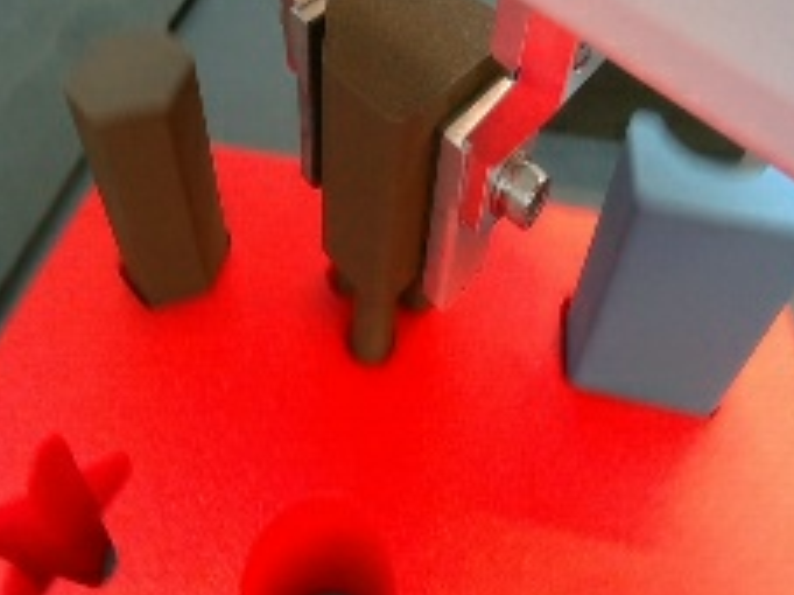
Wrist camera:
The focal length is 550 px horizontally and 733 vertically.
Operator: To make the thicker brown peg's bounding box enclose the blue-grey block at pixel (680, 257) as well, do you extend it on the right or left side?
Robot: Right.
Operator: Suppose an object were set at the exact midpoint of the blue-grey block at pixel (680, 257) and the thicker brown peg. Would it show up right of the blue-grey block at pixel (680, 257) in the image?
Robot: No.
